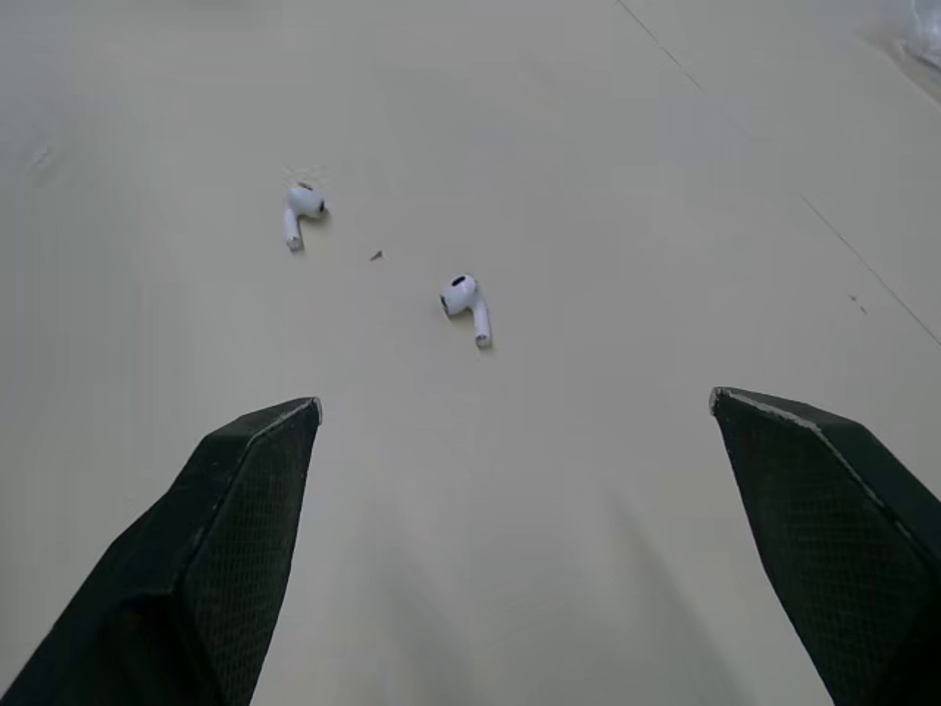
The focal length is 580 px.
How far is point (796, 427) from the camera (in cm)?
7.8
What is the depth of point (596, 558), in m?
0.18
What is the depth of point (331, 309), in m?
0.23
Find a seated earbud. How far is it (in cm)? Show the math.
Position in the image: (305, 202)
Edges: (285, 232), (315, 190)
Span in pixels = √((315 − 285)² + (232 − 190)²) = 52 px
Actual span ≈ 2.2 cm
Distance = focal length × actual span / span in pixels = 580 × 2.2 / 52 = 24.5 cm
